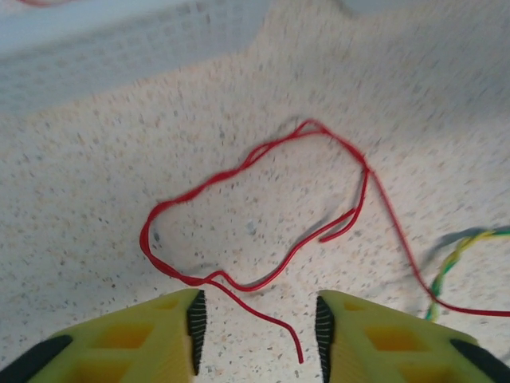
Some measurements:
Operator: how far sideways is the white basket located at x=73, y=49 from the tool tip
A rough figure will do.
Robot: 0.10 m left
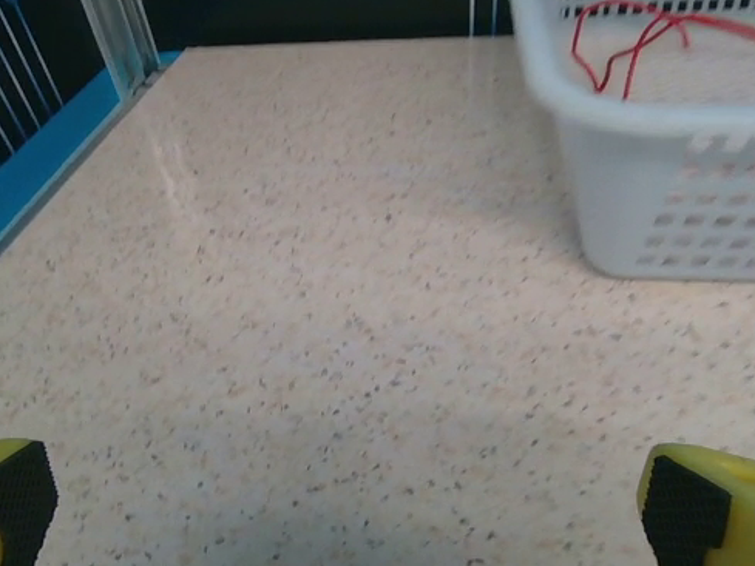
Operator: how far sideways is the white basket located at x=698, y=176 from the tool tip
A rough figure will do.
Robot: 0.12 m right
